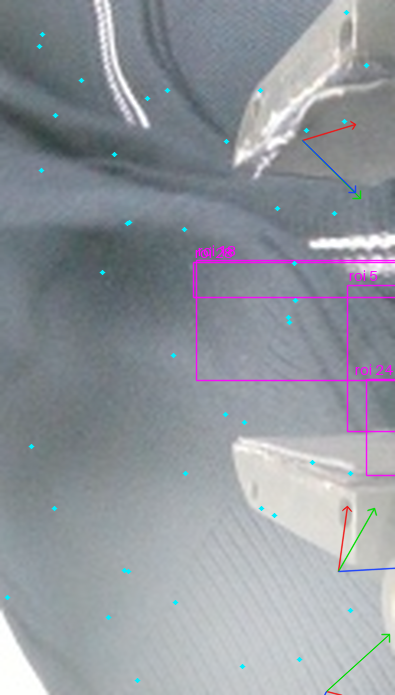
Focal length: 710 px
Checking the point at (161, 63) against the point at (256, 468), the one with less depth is the point at (256, 468).
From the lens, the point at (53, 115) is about 230 mm away.
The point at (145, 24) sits 215 mm from the camera.
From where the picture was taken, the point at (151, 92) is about 212 mm away.
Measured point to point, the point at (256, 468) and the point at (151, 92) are 147 mm apart.
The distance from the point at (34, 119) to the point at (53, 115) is 9 mm.
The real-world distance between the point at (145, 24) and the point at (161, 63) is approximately 14 mm.
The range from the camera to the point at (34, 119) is 235 mm.
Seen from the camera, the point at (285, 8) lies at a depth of 188 mm.
